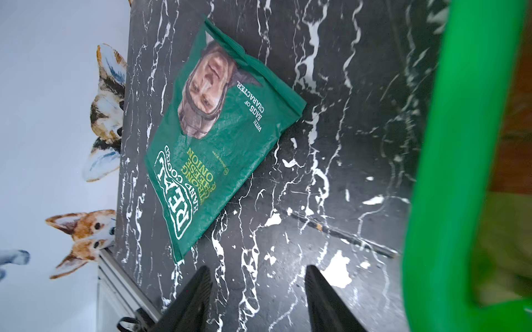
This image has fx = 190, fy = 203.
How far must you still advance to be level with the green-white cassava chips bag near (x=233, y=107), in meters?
0.158 m
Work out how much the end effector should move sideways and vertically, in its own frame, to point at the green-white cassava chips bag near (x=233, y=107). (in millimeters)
30 mm left, then 50 mm up
